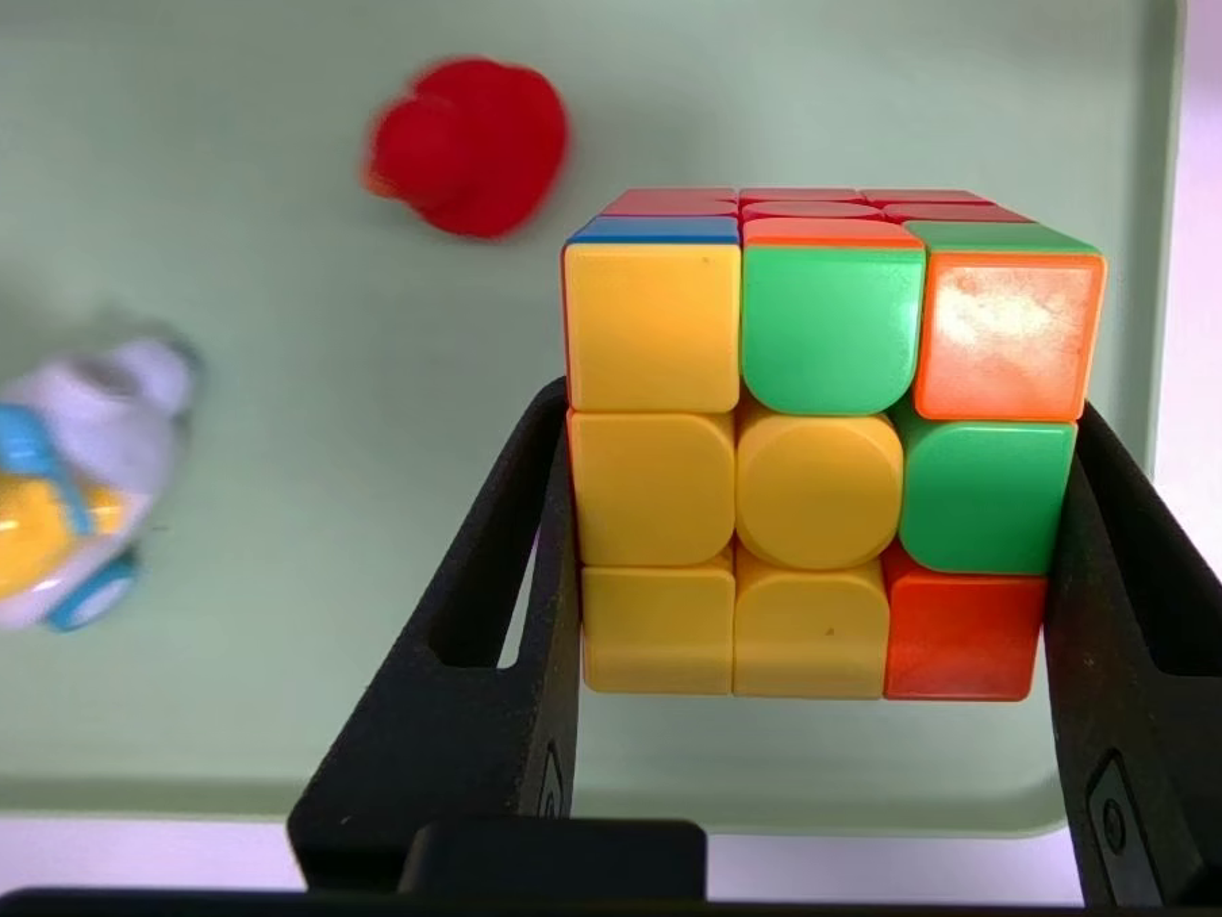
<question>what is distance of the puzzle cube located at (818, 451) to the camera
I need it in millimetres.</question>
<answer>Approximately 106 millimetres.</answer>
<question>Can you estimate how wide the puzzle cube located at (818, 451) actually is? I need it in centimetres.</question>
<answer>Approximately 2.0 centimetres.</answer>
